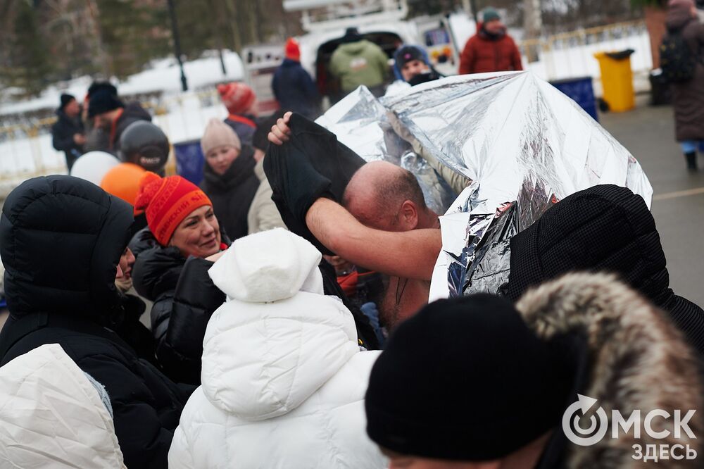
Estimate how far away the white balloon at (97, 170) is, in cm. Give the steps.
Opposite edges: (69, 173), (119, 162)
Real span ≈ 33.7 cm
Span in the image = √((119 − 69)² + (173 − 162)²) = 51 px
Focal length ≈ 780 px
Distance = focal length × real span / span in the image = 780 × 33.7 / 51 = 515.4 cm
